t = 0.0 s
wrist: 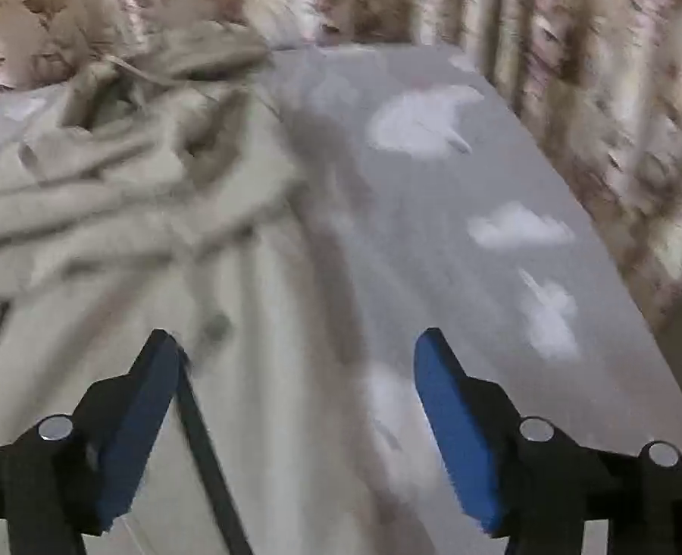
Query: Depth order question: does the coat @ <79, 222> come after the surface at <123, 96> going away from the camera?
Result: no
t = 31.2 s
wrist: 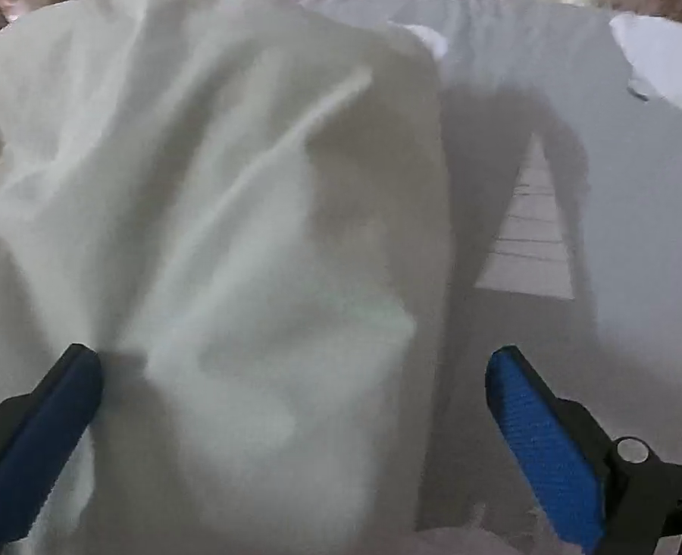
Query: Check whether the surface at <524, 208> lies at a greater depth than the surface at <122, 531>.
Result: yes
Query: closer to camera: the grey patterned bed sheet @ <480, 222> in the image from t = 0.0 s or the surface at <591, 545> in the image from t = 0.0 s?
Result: the surface at <591, 545> in the image from t = 0.0 s
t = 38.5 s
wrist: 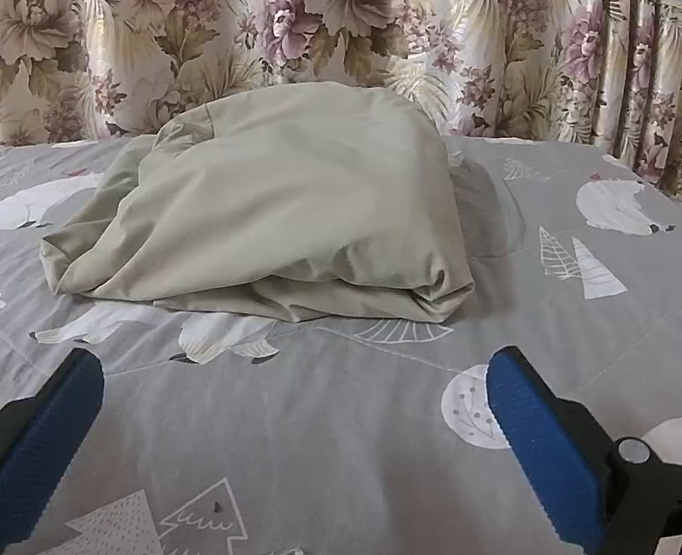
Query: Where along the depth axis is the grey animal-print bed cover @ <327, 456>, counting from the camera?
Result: 7.5 inches
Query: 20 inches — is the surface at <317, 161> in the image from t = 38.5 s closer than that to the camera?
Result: yes
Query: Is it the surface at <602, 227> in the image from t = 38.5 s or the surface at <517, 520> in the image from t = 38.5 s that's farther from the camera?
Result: the surface at <602, 227> in the image from t = 38.5 s
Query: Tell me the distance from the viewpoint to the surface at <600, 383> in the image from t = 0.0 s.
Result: 9.3 inches
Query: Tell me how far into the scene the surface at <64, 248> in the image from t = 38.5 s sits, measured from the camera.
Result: 11.3 inches
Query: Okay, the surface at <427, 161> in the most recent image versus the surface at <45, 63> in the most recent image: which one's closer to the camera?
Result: the surface at <427, 161> in the most recent image
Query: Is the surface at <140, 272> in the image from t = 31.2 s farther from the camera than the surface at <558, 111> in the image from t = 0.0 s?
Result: no
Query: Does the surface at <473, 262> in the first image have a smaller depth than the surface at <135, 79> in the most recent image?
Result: yes
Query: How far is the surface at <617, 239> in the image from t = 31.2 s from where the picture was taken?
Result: 6.3 inches
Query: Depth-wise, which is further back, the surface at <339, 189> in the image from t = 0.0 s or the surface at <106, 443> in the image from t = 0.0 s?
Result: the surface at <339, 189> in the image from t = 0.0 s
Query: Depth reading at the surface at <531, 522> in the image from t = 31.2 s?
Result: 4.7 inches
